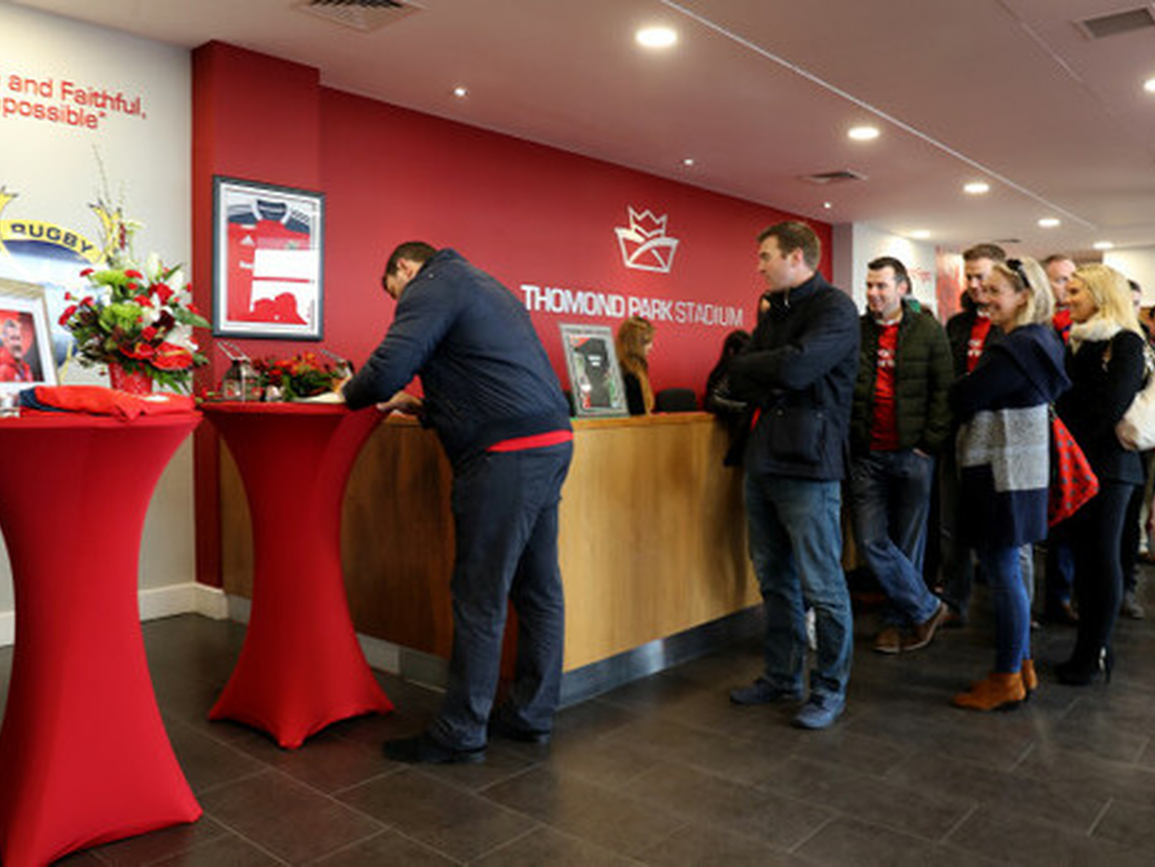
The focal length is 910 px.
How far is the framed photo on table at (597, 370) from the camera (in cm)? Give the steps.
Endpoints: (586, 324), (601, 417)
Actual span ≈ 38.8 cm
Span in the image = √((601 - 586)² + (417 - 324)²) = 94 px
Depth = focal length · actual span / span in the image = 910 · 38.8 / 94 = 375.6 cm
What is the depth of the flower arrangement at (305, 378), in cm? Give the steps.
Endpoints: (261, 381), (345, 369)
Actual span ≈ 29.0 cm
Span in the image = √((345 - 261)² + (381 - 369)²) = 85 px
Depth = focal length · actual span / span in the image = 910 · 29.0 / 85 = 310.5 cm
